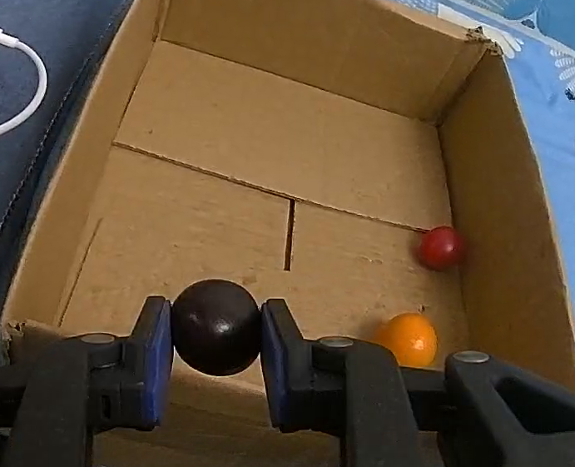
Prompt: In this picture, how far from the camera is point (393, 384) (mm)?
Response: 93

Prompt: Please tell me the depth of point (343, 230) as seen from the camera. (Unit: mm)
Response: 442

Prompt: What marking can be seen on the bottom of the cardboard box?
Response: Dark seams run across the bottom where the cardboard flaps meet.

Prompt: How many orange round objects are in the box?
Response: Just one.

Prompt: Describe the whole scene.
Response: A robot gripper holds a dark round object over an open brown cardboard box. A red round object and an orange one are in the box near its right side. Around the box are a dark blue surface with a white cable on the left and a light blue patterned cloth at the upper right.

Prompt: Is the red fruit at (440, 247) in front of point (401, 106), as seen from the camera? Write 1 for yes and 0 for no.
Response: 1

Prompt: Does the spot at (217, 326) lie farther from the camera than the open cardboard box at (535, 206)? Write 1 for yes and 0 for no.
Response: 0

